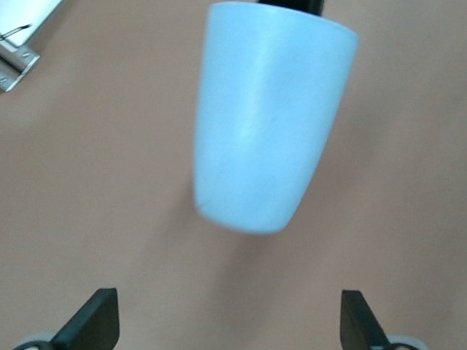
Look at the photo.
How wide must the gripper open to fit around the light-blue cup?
About 7.6 cm.
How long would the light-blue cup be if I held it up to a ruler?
It's 12.0 cm long.
